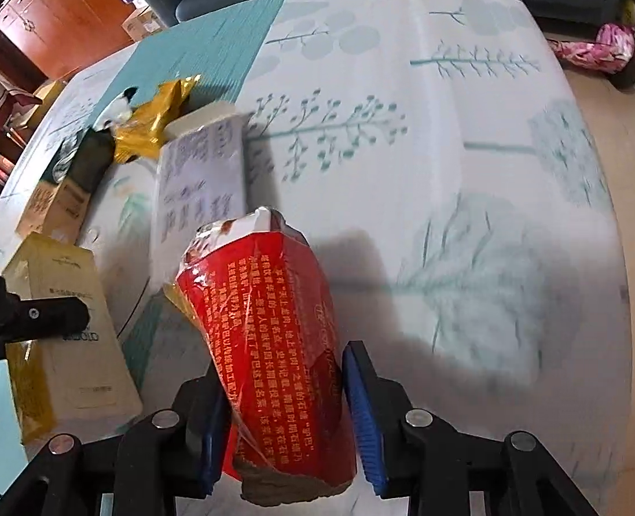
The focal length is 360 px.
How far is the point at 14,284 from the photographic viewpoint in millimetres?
142

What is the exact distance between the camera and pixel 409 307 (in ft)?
0.474

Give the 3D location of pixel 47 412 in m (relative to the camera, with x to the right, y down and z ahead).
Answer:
(-0.108, 0.063, 0.103)

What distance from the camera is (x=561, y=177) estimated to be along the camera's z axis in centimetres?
14.7

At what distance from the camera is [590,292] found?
0.124 m

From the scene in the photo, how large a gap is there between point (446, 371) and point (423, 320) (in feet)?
0.076

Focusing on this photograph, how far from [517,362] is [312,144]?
0.152 metres

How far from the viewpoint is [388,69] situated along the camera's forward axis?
0.674ft

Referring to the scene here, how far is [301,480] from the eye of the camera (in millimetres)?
82

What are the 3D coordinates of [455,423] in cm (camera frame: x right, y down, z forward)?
(5.5, 6.4, 12.1)

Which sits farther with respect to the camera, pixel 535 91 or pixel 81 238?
pixel 81 238

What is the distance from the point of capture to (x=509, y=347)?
12.6 cm

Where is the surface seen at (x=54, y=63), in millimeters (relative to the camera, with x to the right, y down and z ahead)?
(-2250, -1737, 2117)

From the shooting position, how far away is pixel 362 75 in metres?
0.209

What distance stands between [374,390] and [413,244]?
83 millimetres

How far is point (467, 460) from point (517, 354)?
7.6cm

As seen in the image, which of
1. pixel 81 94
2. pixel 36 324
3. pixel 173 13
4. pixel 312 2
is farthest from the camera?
pixel 173 13

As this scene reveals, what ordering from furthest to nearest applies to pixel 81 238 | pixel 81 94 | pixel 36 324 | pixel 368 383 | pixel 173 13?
pixel 173 13 > pixel 81 94 > pixel 81 238 > pixel 36 324 > pixel 368 383

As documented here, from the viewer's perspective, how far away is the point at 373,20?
0.234 m

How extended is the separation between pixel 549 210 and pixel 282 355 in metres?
0.139

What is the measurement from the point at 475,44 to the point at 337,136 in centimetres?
12.8

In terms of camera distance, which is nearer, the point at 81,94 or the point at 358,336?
the point at 358,336
